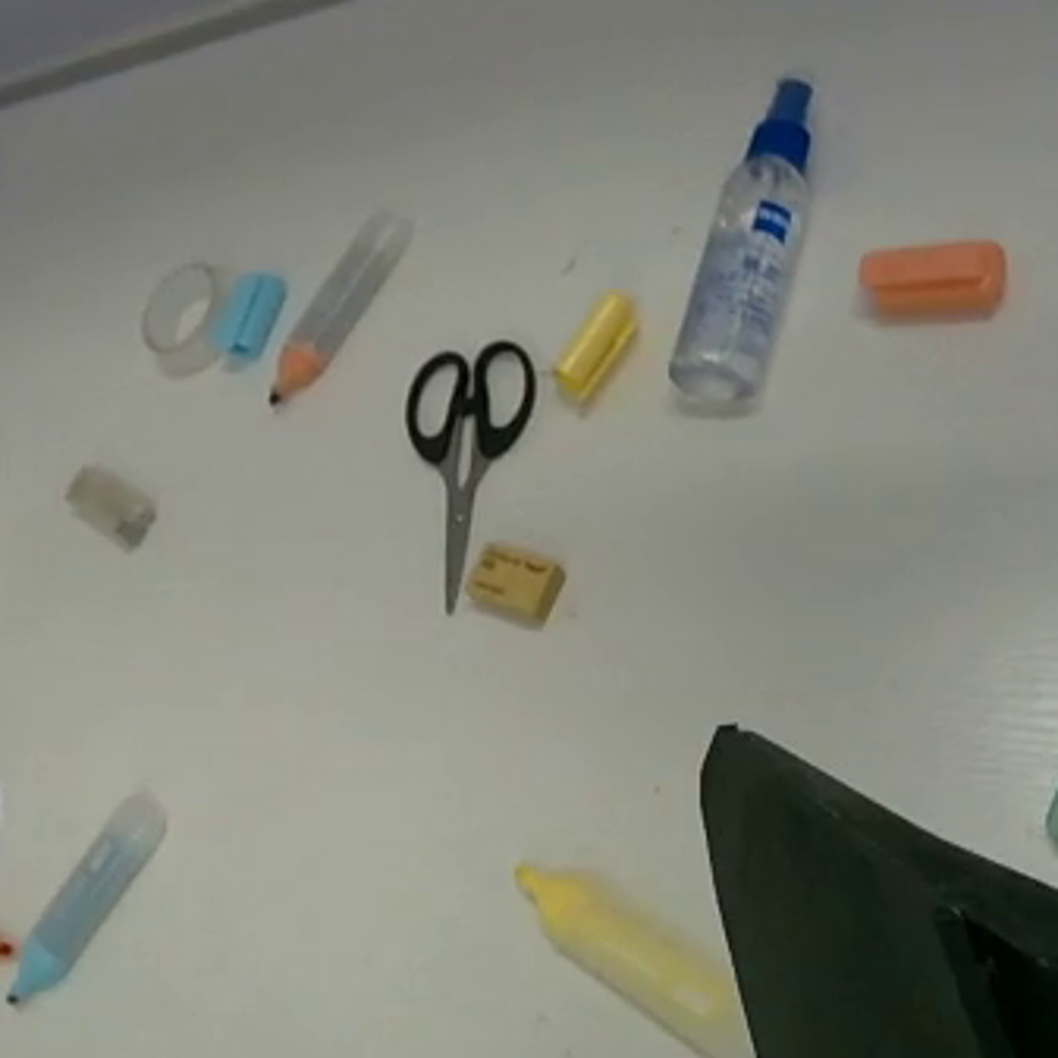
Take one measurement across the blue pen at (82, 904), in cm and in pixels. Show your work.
Actual span ~ 10.6 cm
Edges: (12, 1004), (155, 801)
Span in pixels = sqrt((155 - 12)**2 + (1004 - 801)**2) = 248 px
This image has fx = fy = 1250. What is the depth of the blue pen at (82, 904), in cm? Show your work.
Depth = focal length * actual span / span in pixels = 1250 * 10.6 / 248 = 53.4 cm
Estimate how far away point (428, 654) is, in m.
0.483
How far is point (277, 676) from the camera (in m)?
0.518
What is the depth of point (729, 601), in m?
0.426
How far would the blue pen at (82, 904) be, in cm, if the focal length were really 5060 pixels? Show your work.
Depth = focal length * actual span / span in pixels = 5060 * 10.6 / 248 = 216.3 cm
